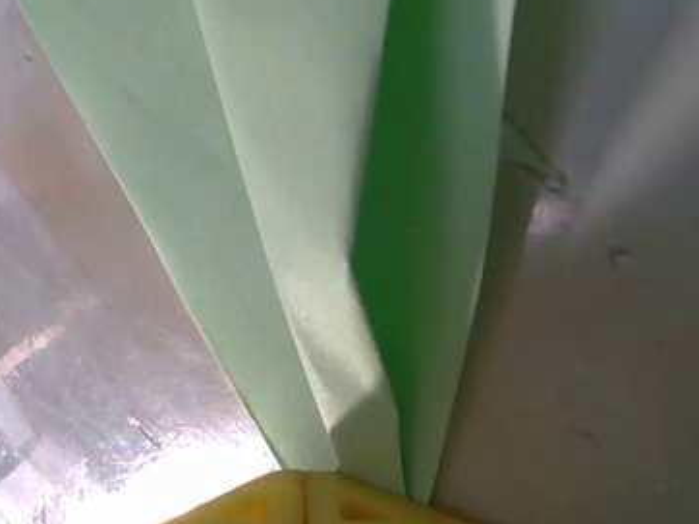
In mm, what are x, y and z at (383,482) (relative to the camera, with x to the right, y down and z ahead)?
(4, 25, 87)

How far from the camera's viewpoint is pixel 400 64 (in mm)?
65

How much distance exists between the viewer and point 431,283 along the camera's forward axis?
73 mm

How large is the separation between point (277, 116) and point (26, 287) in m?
0.080

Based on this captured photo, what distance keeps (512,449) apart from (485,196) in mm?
25

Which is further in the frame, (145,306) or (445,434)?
(145,306)

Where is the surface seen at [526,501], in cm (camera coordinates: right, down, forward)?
(1.7, 2.3, 7.4)

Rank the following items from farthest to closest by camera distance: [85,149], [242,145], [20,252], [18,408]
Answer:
[18,408], [20,252], [85,149], [242,145]

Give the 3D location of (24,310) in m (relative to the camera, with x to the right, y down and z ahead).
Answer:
(-0.061, 0.009, 0.139)

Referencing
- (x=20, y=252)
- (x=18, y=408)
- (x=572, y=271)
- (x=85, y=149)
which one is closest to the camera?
(x=572, y=271)

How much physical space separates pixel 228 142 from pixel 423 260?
0.027 meters

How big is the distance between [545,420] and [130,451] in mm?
85

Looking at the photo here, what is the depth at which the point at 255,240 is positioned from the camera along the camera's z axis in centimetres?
8.8

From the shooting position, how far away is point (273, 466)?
0.102m

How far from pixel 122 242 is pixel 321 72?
0.048 metres

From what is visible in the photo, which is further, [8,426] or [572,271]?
[8,426]

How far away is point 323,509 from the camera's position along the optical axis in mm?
81

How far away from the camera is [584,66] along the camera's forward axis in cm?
5.4

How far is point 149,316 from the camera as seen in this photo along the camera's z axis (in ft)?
0.356

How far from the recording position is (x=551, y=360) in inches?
2.60

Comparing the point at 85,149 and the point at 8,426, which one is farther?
the point at 8,426

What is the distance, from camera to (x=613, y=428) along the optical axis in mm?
65
